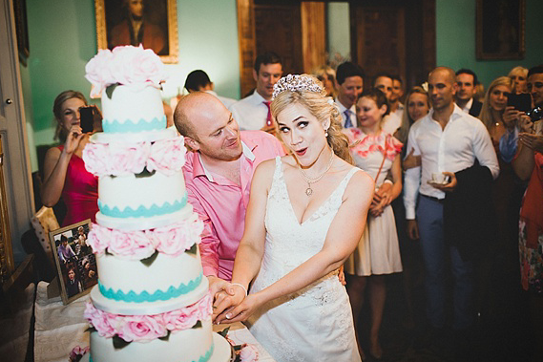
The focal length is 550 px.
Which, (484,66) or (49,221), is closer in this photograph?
(49,221)

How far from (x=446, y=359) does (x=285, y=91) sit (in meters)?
2.34

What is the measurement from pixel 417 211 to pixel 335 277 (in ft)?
6.82

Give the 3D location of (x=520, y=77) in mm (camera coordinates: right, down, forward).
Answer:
(2417, -1000, 5309)

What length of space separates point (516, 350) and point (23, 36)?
450 cm

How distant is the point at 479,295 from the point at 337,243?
8.64ft

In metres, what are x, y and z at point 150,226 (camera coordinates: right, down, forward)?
(-0.34, 0.13, 1.52)

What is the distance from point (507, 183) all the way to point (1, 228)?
150 inches

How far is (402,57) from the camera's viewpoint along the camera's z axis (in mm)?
7721

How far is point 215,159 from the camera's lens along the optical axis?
2737 mm

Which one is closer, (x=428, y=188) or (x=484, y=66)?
(x=428, y=188)

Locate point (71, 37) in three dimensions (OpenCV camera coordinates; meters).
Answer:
(-2.16, -1.54, 5.87)

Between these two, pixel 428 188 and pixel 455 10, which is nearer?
pixel 428 188

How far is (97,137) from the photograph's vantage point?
1577 mm

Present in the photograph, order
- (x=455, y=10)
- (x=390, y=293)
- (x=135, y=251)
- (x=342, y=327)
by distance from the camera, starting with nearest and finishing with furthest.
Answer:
(x=135, y=251) < (x=342, y=327) < (x=390, y=293) < (x=455, y=10)

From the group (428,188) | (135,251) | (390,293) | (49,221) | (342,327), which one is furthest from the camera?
(390,293)

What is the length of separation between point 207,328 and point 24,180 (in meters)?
2.31

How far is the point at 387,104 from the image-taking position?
4.38 metres

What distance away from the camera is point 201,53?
20.9ft

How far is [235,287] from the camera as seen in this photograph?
6.93 ft

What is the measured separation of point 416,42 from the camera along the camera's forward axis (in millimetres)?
7466

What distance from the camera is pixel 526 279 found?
11.3 feet

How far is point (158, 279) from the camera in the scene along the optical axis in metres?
1.55
